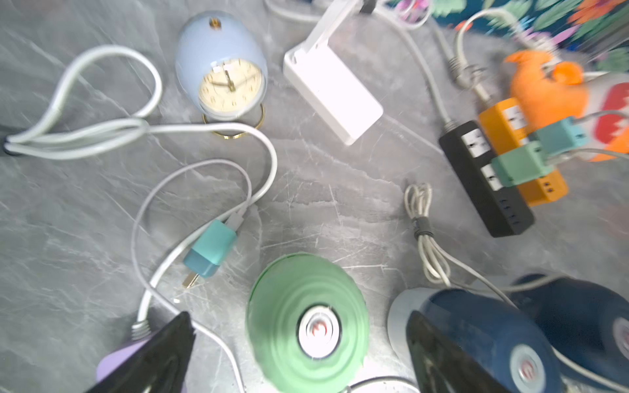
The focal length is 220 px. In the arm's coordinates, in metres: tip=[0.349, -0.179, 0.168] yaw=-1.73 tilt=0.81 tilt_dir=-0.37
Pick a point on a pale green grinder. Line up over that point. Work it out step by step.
Pale green grinder: pixel (307, 326)
Going straight down, the gripper lands at: (289, 309)
Gap right in the image ≈ 0.012 m
Gap up in the image ≈ -0.009 m
Image right, in the arm's axes = (cos(yaw), sin(yaw)) = (cos(-1.73), sin(-1.73)) = (-0.159, -0.987)
Image up, in the arm's axes = (-sin(yaw), cos(yaw)) = (0.987, -0.159)
Move = gap right * image right + gap up * image up = 0.012 * (-0.159, -0.987) + (-0.009) * (0.987, -0.159) = (-0.011, -0.010) m
Goal = tip + move = (0.349, -0.179) + (-0.011, -0.010) = (0.338, -0.189) m
Distance to move = sqrt((-0.011)^2 + (-0.010)^2) = 0.015 m
Lined up before moving (within 0.02 m)? 0.015 < 0.02, so yes
